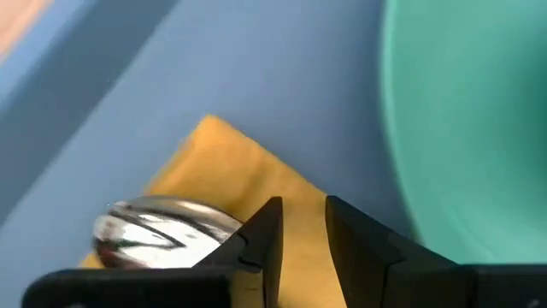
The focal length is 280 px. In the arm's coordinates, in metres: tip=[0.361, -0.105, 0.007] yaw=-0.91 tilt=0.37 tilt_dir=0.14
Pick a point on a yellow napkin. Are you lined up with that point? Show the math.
Yellow napkin: at (231, 174)
Spot straight below the gripper: (297, 202)
Offset right in the picture ≈ -0.028 m
Offset up in the picture ≈ 0.011 m
Picture right, in the arm's axes = (cos(yaw), sin(yaw)) = (cos(-0.91), sin(-0.91)) = (0.614, -0.790)
Picture up, in the arm's axes = (-sin(yaw), cos(yaw)) = (0.790, 0.614)
Move = offset right × picture right + offset up × picture up = -0.028 × (0.614, -0.790) + 0.011 × (0.790, 0.614) = (-0.009, 0.029) m
New position = tip + move = (0.361, -0.105) + (-0.009, 0.029) = (0.352, -0.076) m
Length of the move = √((-0.009)² + 0.029²) = 0.030 m
Lined up (within 0.02 m)? 0.030 ≥ 0.02, so no
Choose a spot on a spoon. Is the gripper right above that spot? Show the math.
Spoon: at (162, 226)
Spot straight below the gripper: (297, 202)
Offset right in the picture ≈ -0.053 m
Offset up in the picture ≈ -0.006 m
Picture right, in the arm's axes = (cos(yaw), sin(yaw)) = (cos(-0.91), sin(-0.91)) = (0.614, -0.790)
Picture up, in the arm's axes = (-sin(yaw), cos(yaw)) = (0.790, 0.614)
Move = offset right × picture right + offset up × picture up = -0.053 × (0.614, -0.790) + (-0.006) × (0.790, 0.614) = (-0.037, 0.038) m
New position = tip + move = (0.361, -0.105) + (-0.037, 0.038) = (0.324, -0.067) m
Length of the move = √((-0.037)² + 0.038²) = 0.053 m
Lined up (within 0.02 m)? 0.053 ≥ 0.02, so no
